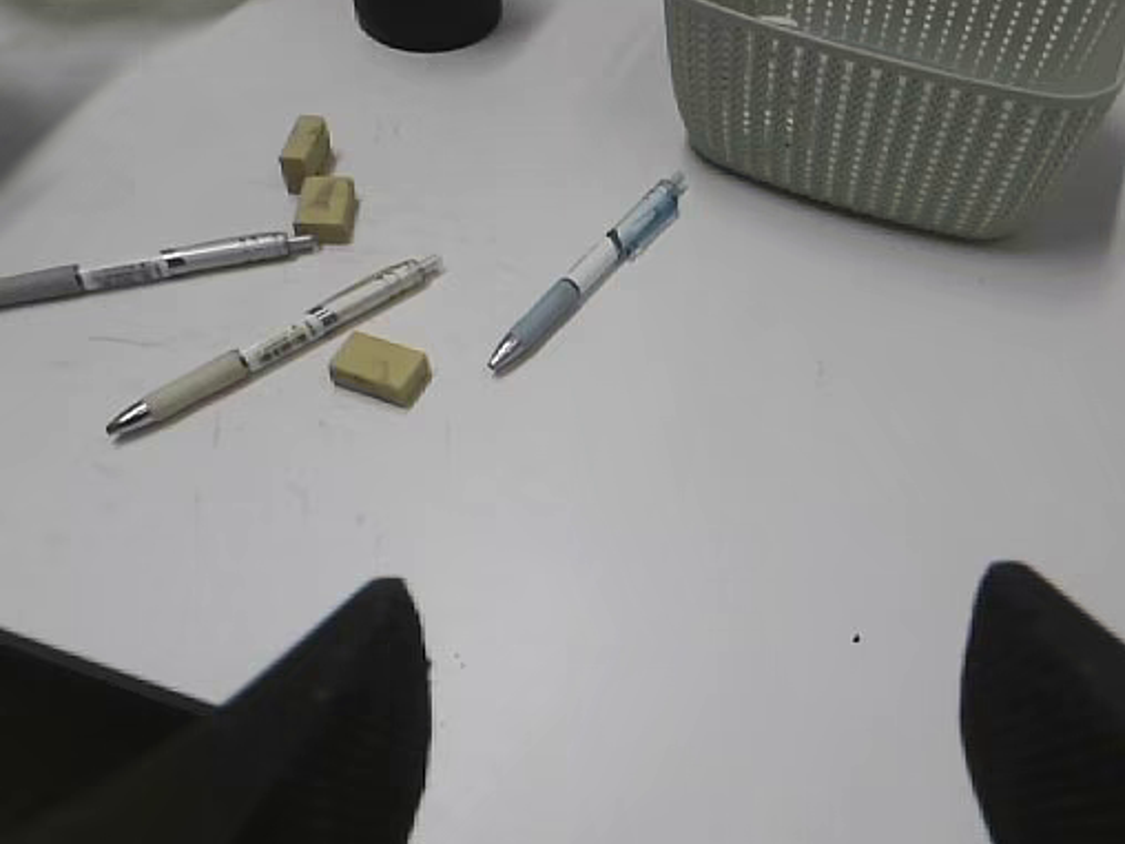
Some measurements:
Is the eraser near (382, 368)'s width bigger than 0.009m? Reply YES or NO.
YES
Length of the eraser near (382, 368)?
0.04m
